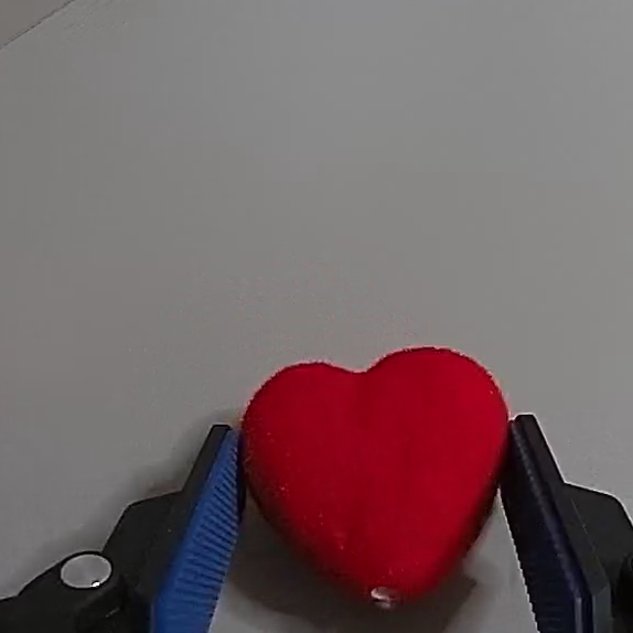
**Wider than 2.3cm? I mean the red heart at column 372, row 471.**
Yes

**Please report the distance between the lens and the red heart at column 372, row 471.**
It's 10.5cm away.

